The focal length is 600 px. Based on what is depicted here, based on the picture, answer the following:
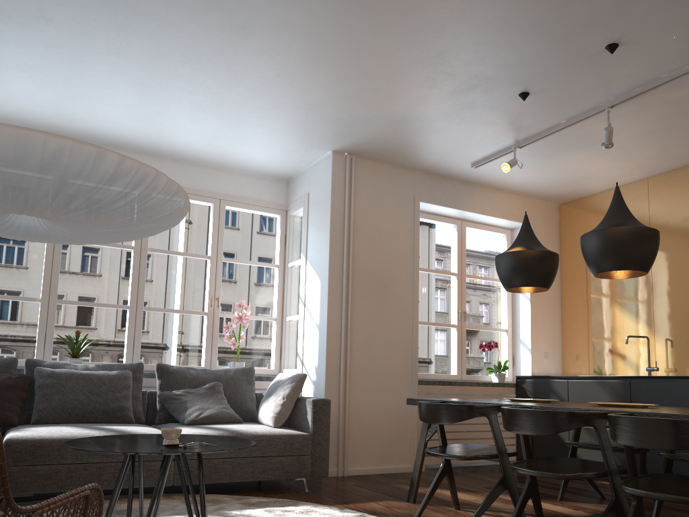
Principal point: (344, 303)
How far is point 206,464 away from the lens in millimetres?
3846

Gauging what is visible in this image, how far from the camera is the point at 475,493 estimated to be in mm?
4328

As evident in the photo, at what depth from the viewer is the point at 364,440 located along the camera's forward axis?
16.7ft

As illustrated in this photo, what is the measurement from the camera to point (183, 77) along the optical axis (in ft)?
13.2

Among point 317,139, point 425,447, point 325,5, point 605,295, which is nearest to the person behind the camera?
point 325,5

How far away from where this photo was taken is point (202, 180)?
5.62 metres

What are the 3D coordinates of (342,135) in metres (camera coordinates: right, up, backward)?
(-0.01, 1.38, -4.91)

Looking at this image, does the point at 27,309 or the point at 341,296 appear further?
the point at 27,309

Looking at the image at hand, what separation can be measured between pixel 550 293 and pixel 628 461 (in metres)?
4.03

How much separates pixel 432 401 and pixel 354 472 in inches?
65.1

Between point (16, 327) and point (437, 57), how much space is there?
192 feet

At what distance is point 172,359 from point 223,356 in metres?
26.9

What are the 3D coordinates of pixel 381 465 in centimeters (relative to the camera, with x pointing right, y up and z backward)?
(32, -140, -515)

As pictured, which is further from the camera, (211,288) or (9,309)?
(9,309)

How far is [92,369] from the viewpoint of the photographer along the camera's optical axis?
4.43m

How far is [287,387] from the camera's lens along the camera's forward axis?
4444 millimetres

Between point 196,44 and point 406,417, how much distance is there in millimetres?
3424

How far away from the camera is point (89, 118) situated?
4.71 meters

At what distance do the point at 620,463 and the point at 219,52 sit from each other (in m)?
4.35

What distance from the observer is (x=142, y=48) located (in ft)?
12.1

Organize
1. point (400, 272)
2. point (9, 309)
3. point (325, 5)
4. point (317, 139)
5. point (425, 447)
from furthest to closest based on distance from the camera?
point (9, 309), point (400, 272), point (317, 139), point (425, 447), point (325, 5)

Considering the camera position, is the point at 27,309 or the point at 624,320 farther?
the point at 27,309

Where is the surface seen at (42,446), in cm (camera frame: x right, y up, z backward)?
(-173, -82, -340)
